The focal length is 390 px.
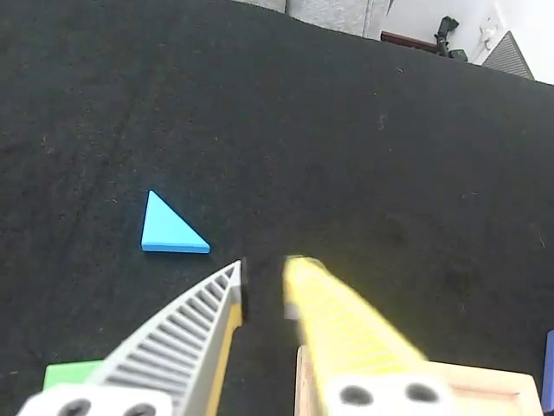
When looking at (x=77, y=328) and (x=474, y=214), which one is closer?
(x=77, y=328)

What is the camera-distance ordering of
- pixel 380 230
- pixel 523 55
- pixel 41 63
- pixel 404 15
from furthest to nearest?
pixel 404 15
pixel 523 55
pixel 41 63
pixel 380 230

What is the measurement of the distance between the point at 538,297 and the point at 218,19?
298mm

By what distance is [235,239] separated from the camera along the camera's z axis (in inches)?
8.48

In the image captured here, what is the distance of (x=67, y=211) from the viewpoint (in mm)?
206

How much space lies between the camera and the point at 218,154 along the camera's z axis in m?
0.246

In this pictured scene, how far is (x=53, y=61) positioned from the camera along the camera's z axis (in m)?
0.263

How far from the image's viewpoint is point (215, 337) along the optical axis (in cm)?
9.7

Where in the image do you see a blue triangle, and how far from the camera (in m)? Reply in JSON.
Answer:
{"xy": [168, 234], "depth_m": 0.202}

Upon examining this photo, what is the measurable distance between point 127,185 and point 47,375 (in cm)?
10.2

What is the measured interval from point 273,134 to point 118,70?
115 mm

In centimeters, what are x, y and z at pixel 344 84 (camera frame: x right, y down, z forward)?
(5.9, -9.2, 30.4)

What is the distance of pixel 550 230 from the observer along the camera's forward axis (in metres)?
0.260

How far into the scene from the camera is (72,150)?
0.228 meters

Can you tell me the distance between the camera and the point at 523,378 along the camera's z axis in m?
0.193

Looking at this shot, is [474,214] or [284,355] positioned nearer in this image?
[284,355]

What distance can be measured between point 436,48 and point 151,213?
141.1cm

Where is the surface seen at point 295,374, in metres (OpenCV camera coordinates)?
(0.013, 0.079, 0.182)
